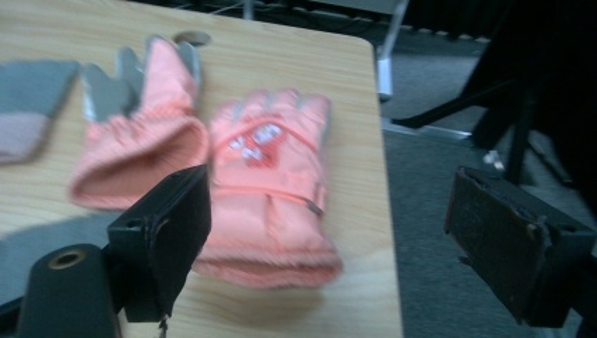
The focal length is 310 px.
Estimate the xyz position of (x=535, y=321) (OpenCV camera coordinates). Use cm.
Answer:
(5.2, 3.3, 6.6)

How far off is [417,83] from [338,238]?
153.3 cm

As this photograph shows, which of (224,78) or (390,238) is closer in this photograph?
(390,238)

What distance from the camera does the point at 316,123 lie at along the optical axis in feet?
0.814

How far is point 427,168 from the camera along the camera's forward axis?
1159mm

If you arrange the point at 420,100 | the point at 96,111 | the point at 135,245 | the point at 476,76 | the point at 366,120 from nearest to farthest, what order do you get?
the point at 135,245 < the point at 96,111 < the point at 366,120 < the point at 476,76 < the point at 420,100

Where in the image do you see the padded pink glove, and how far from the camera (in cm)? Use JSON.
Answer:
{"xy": [272, 186], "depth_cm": 19.6}

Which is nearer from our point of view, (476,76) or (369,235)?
(369,235)

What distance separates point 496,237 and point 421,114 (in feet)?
4.236

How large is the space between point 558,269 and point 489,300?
3.191 ft

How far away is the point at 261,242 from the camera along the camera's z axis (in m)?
0.168

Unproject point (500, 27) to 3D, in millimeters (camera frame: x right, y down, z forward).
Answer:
(691, -482, 1036)

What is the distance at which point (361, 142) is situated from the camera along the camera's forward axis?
0.309m

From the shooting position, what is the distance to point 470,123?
1348 millimetres

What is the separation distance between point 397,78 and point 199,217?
65.31 inches

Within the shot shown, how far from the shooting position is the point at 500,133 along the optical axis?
1.185m

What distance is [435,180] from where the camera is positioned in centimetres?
112.0

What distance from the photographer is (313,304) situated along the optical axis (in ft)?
0.650
